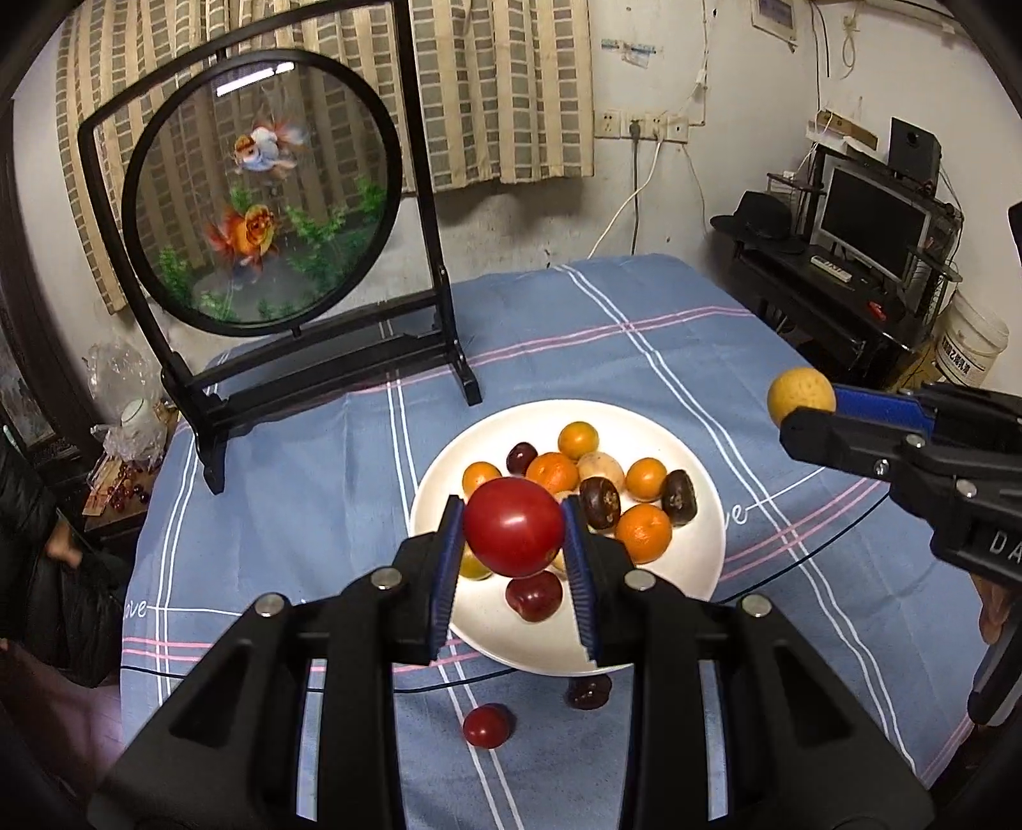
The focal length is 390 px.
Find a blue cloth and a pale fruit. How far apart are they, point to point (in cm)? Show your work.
Blue cloth: at (639, 345), depth ≈ 46.9 cm
Pale fruit: at (601, 468), depth ≈ 31.7 cm
Gap in the image plane ≈ 15.3 cm
Depth gap = 46.9 − 31.7 = 15.2 cm
Straight-line distance = √(gap in the image plane² + depth gap²) = √(15.3² + 15.2²) = 21.6 cm
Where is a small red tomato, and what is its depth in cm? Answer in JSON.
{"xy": [487, 725], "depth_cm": 19.2}
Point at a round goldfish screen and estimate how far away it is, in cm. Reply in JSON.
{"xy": [262, 192], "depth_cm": 27.4}
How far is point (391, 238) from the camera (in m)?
0.97
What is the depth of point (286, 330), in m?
0.37
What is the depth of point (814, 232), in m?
1.06
